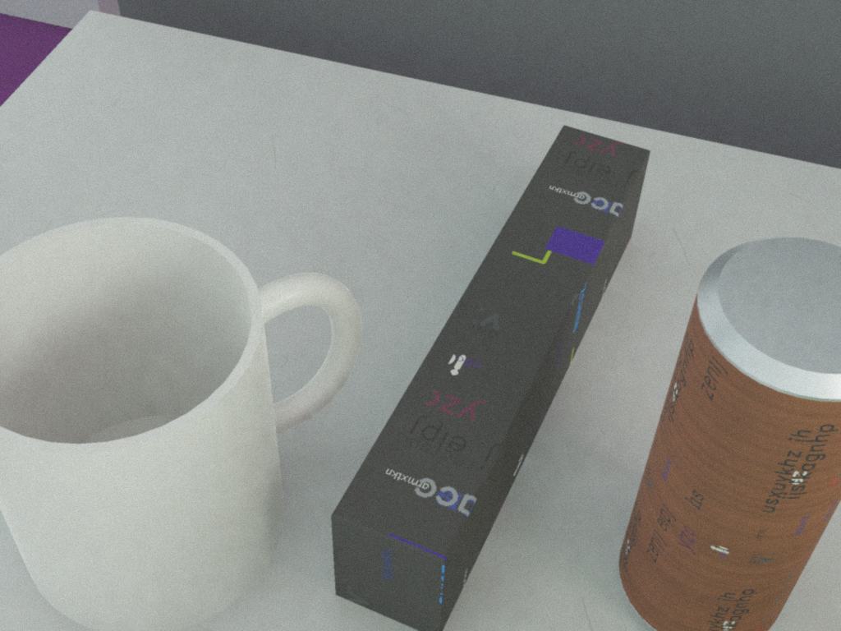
Quick check: how far is the box at (486,387) from the mug at (134,368)? 12.1 cm.
What's the distance to the box at (486,387) from the camera position? 36.5 cm.
I'd like the distance from the camera to the point at (480,454). 34.7 cm.
